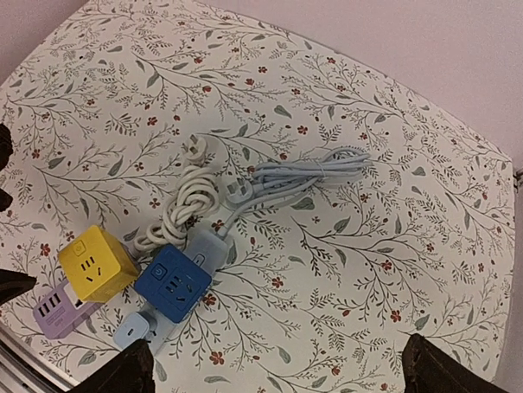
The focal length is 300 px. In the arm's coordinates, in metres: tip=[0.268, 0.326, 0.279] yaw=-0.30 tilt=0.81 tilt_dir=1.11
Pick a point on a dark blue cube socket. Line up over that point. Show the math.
Dark blue cube socket: at (172, 283)
Going straight down, the gripper lands at: (241, 327)
Gap right in the image ≈ -0.071 m
Gap up in the image ≈ 0.043 m
Image right, in the arm's axes = (cos(yaw), sin(yaw)) = (cos(-0.30), sin(-0.30)) = (0.955, -0.296)
Image up, in the arm's axes = (-sin(yaw), cos(yaw)) = (0.296, 0.955)
Move = gap right × image right + gap up × image up = -0.071 × (0.955, -0.296) + 0.043 × (0.296, 0.955) = (-0.055, 0.062) m
Goal = tip + move = (0.268, 0.326) + (-0.055, 0.062) = (0.213, 0.388) m
Length of the move = √((-0.055)² + 0.062²) = 0.083 m
Lined up already (within 0.02 m)? 0.083 ≥ 0.02, so no
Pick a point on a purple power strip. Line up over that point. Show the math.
Purple power strip: at (60, 312)
Going straight down, the gripper lands at: (241, 327)
Gap right in the image ≈ -0.225 m
Gap up in the image ≈ 0.000 m
Image right, in the arm's axes = (cos(yaw), sin(yaw)) = (cos(-0.30), sin(-0.30)) = (0.955, -0.296)
Image up, in the arm's axes = (-sin(yaw), cos(yaw)) = (0.296, 0.955)
Move = gap right × image right + gap up × image up = -0.225 × (0.955, -0.296) + 0.000 × (0.296, 0.955) = (-0.215, 0.067) m
Goal = tip + move = (0.268, 0.326) + (-0.215, 0.067) = (0.053, 0.393) m
Length of the move = √((-0.215)² + 0.067²) = 0.225 m
Lined up already (within 0.02 m)? 0.225 ≥ 0.02, so no
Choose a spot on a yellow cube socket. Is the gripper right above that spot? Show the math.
Yellow cube socket: at (98, 268)
Going straight down, the gripper lands at: (241, 327)
Gap right in the image ≈ -0.148 m
Gap up in the image ≈ 0.052 m
Image right, in the arm's axes = (cos(yaw), sin(yaw)) = (cos(-0.30), sin(-0.30)) = (0.955, -0.296)
Image up, in the arm's axes = (-sin(yaw), cos(yaw)) = (0.296, 0.955)
Move = gap right × image right + gap up × image up = -0.148 × (0.955, -0.296) + 0.052 × (0.296, 0.955) = (-0.126, 0.093) m
Goal = tip + move = (0.268, 0.326) + (-0.126, 0.093) = (0.142, 0.419) m
Length of the move = √((-0.126)² + 0.093²) = 0.157 m
Lined up (within 0.02 m)? 0.157 ≥ 0.02, so no
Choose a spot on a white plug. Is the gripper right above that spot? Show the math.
White plug: at (195, 155)
Going straight down, the gripper lands at: (241, 327)
Gap right in the image ≈ -0.063 m
Gap up in the image ≈ 0.209 m
Image right, in the arm's axes = (cos(yaw), sin(yaw)) = (cos(-0.30), sin(-0.30)) = (0.955, -0.296)
Image up, in the arm's axes = (-sin(yaw), cos(yaw)) = (0.296, 0.955)
Move = gap right × image right + gap up × image up = -0.063 × (0.955, -0.296) + 0.209 × (0.296, 0.955) = (0.002, 0.218) m
Goal = tip + move = (0.268, 0.326) + (0.002, 0.218) = (0.270, 0.544) m
Length of the move = √(0.002² + 0.218²) = 0.218 m
Lined up (within 0.02 m)? 0.218 ≥ 0.02, so no
